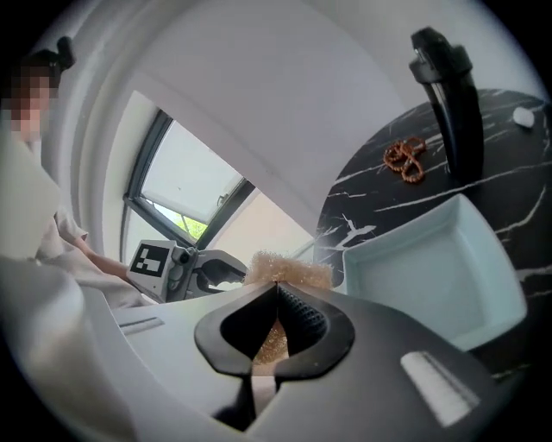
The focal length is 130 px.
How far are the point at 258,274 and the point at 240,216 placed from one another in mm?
1015

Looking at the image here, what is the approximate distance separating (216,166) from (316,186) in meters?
0.851

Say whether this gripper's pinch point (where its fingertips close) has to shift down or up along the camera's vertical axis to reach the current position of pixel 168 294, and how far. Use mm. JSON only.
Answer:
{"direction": "down", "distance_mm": 64}

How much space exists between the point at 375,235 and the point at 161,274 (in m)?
0.360

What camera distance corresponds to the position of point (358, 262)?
181 millimetres

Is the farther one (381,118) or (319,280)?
(381,118)

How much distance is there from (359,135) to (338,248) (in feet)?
2.204

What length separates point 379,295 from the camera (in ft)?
0.446

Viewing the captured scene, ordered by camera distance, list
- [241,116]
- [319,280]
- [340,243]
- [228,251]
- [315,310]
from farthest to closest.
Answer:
1. [228,251]
2. [241,116]
3. [340,243]
4. [319,280]
5. [315,310]

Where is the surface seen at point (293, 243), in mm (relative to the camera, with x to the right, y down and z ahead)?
(158, 257, 1258)

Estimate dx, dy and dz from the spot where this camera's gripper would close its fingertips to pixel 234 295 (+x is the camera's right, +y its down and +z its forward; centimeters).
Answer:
(-2.2, -0.1, -2.9)

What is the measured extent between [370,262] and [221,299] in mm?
208

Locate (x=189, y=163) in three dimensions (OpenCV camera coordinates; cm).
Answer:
(-73.9, -45.3, 92.4)

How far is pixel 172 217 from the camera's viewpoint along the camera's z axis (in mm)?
1093

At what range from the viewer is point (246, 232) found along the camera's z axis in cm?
116.3

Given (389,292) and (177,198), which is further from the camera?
(177,198)

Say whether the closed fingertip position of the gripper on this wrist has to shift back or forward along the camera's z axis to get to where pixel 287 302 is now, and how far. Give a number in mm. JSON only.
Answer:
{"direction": "back", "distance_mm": 19}

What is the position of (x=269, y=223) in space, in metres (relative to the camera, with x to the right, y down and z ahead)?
(-0.071, 0.048, 1.139)

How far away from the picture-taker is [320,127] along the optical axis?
1.775 feet

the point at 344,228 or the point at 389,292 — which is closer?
the point at 389,292

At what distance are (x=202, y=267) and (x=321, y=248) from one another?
246 millimetres

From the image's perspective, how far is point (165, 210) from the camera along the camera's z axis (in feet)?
3.496

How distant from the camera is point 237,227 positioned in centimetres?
113.0

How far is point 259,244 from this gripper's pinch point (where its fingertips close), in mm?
1158

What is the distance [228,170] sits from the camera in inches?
42.16

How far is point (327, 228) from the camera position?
1.022ft

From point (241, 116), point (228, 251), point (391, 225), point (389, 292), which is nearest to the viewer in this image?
point (389, 292)
